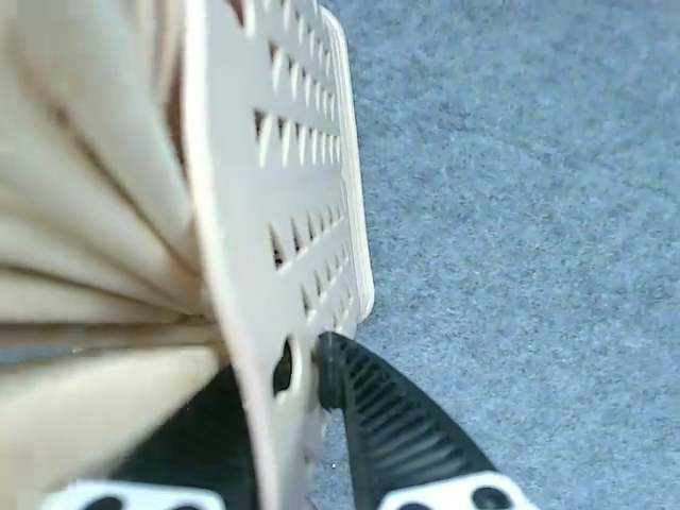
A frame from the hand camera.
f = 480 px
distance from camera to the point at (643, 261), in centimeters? 25.6 cm
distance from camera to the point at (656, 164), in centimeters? 24.5 cm
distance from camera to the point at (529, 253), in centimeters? 25.2 cm
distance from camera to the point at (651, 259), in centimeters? 25.6 cm
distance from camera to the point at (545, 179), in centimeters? 24.4 cm
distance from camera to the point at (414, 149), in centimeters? 23.6 cm
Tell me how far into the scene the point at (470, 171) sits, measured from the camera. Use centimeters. 24.1 cm
